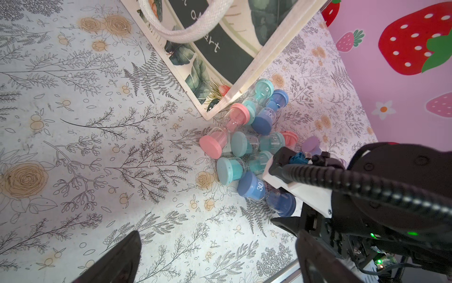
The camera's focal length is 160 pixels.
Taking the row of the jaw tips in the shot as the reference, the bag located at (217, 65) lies above it.
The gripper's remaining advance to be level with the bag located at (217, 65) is 20.1 cm.
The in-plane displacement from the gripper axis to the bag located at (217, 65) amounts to 0.5 cm left and 8.2 cm up.
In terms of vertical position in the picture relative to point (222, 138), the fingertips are further down.
